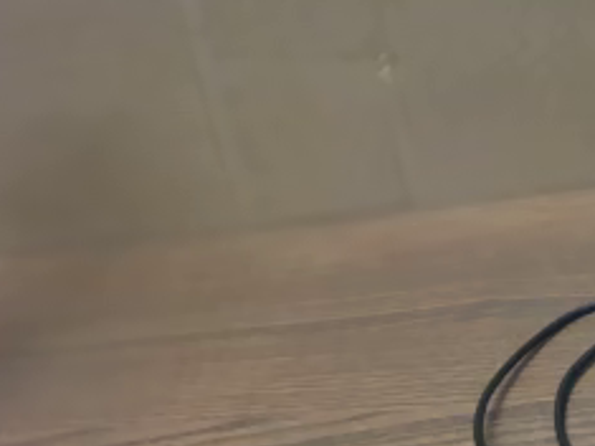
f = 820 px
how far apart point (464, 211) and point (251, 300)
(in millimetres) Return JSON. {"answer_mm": 174}
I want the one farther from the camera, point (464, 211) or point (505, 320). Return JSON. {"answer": "point (464, 211)"}
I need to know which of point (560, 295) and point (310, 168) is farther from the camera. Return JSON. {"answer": "point (310, 168)"}
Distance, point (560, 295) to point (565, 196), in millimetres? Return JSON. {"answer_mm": 149}
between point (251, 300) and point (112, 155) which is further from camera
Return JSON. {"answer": "point (112, 155)"}
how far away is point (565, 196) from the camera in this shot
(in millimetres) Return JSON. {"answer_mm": 607}
